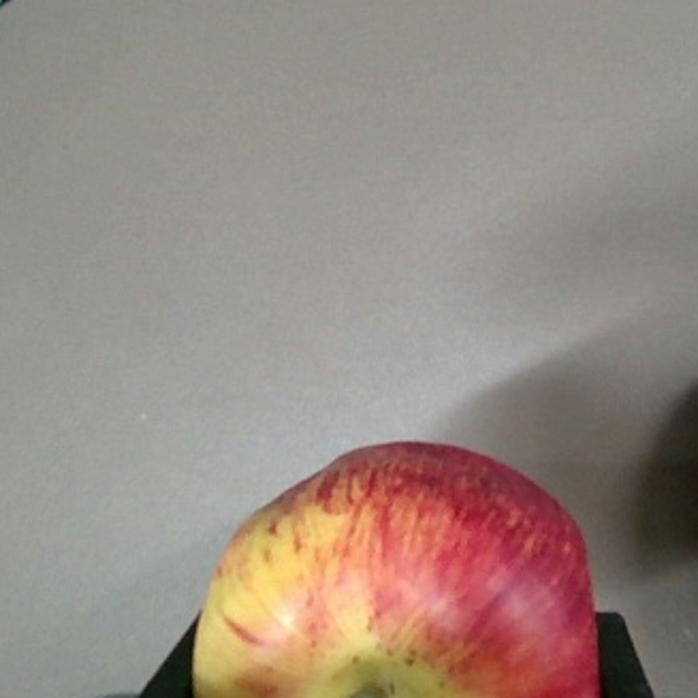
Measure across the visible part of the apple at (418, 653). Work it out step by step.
Actual size ~ 6.1 cm
Edge pixels: (195, 653), (596, 653)
Size in the image = 596 - 195 = 401 px
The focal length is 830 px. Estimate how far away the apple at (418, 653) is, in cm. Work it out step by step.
Depth = focal length * actual size / size in the image = 830 * 6.1 / 401 = 12.6 cm
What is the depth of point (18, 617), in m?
0.282
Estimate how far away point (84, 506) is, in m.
0.278
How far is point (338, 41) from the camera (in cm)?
26.1
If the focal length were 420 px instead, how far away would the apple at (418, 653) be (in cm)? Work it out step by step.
Depth = focal length * actual size / size in the image = 420 * 6.1 / 401 = 6.4 cm
